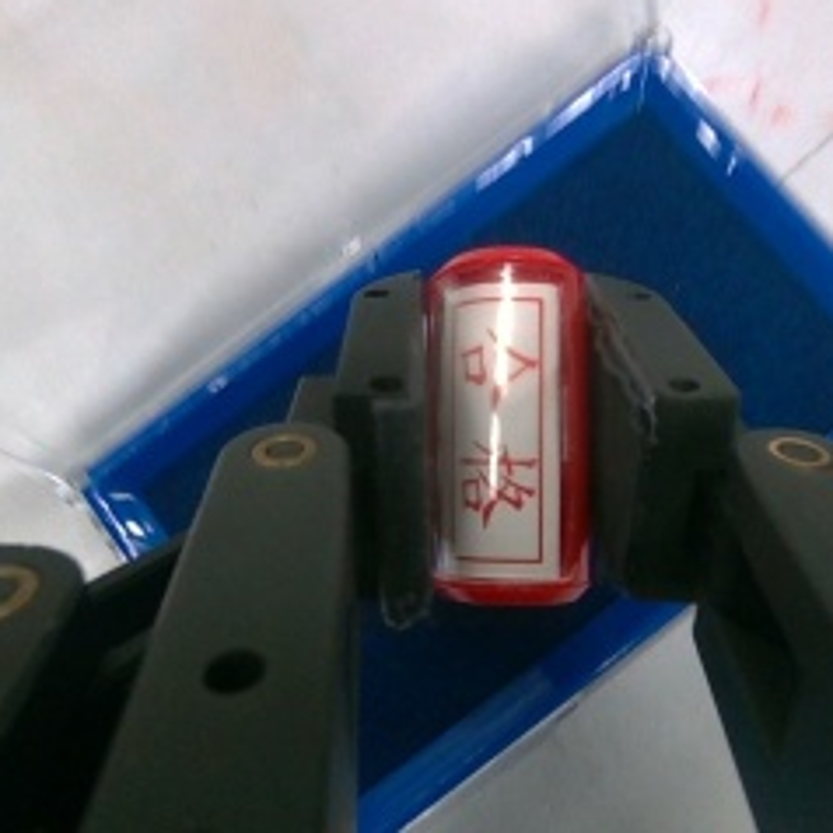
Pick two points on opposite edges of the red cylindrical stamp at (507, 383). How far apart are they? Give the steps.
Actual span: about 4.8 cm
Edges: (507, 250), (507, 603)
Apparent span = 603 - 250 = 353 px
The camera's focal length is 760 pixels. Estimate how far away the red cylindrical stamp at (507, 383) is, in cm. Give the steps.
Depth = focal length * actual span / apparent span = 760 * 4.8 / 353 = 10.3 cm
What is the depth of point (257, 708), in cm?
5.1
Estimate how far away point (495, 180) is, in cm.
13.7
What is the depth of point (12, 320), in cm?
15.9
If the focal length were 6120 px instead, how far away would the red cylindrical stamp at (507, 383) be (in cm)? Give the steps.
Depth = focal length * actual span / apparent span = 6120 * 4.8 / 353 = 83.2 cm
